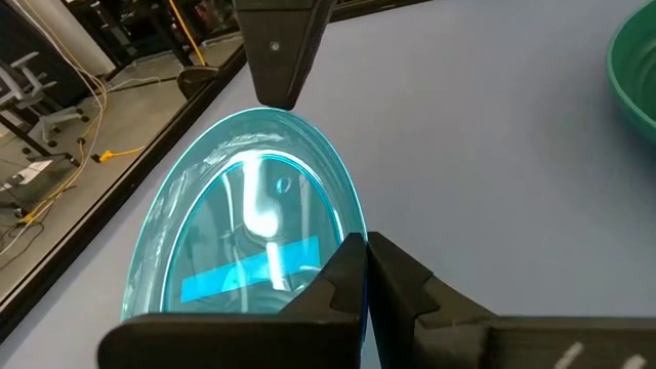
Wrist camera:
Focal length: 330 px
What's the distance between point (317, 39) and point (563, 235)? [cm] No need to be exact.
16 cm

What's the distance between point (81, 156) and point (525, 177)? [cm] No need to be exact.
343 cm

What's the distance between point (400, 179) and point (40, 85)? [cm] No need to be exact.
422 cm

